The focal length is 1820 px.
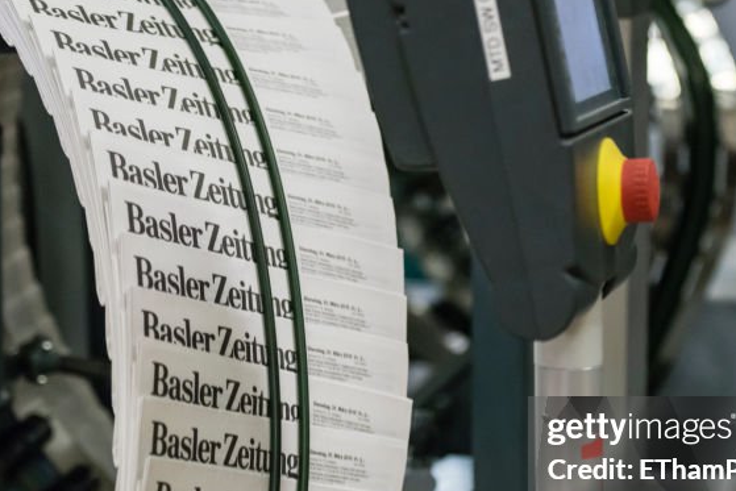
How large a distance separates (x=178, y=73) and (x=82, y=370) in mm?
709

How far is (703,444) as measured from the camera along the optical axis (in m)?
1.59

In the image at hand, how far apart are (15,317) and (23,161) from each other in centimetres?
24

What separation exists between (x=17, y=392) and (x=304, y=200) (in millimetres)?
734

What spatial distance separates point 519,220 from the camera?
114 cm

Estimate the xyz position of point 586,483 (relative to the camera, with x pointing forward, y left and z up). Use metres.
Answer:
(1.20, -0.14, -0.16)

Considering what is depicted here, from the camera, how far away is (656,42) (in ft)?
8.52

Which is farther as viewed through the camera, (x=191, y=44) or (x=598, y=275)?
(x=191, y=44)

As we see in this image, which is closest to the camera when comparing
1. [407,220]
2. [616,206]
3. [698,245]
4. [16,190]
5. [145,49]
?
[616,206]

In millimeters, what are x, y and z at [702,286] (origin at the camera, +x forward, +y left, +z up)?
(2637, -486, -59)

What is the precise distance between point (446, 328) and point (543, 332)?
2.07 m

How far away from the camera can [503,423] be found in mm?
1830

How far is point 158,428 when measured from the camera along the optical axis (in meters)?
1.27

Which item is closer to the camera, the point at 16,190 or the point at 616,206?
the point at 616,206

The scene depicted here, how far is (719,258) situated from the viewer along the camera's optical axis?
2696mm

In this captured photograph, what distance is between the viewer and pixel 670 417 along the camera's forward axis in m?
1.63

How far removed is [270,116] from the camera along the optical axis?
1.42 meters

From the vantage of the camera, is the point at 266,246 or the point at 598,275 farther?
the point at 266,246

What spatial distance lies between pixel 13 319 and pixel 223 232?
796mm

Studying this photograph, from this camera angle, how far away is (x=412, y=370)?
3215 millimetres

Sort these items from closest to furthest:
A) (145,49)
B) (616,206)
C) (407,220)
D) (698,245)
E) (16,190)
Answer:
(616,206) < (145,49) < (16,190) < (698,245) < (407,220)

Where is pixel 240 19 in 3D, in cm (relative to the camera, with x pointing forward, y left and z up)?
(147, 10, 18)

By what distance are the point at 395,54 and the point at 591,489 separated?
0.31 metres
